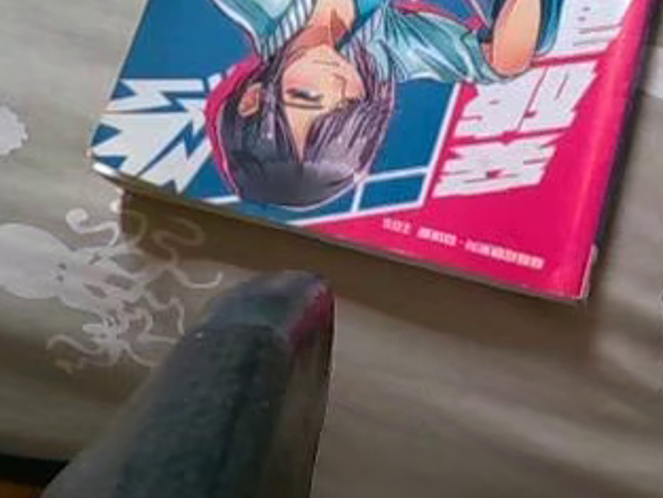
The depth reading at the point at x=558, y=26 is 250 millimetres.
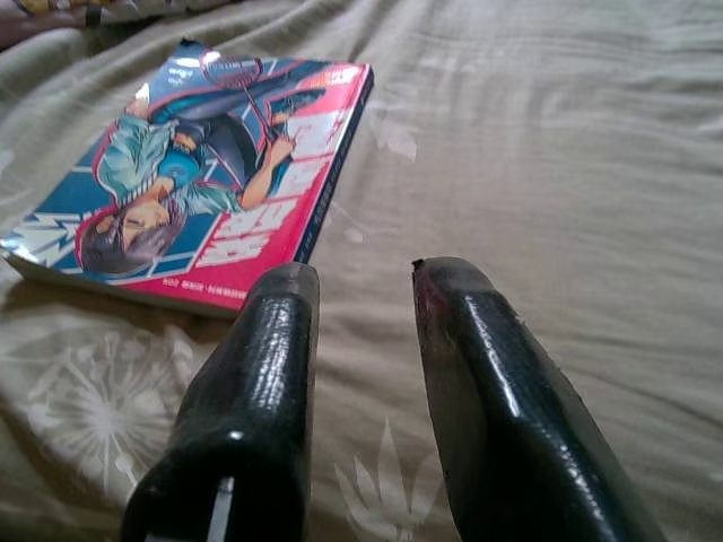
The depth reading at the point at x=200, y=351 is 211 millimetres.
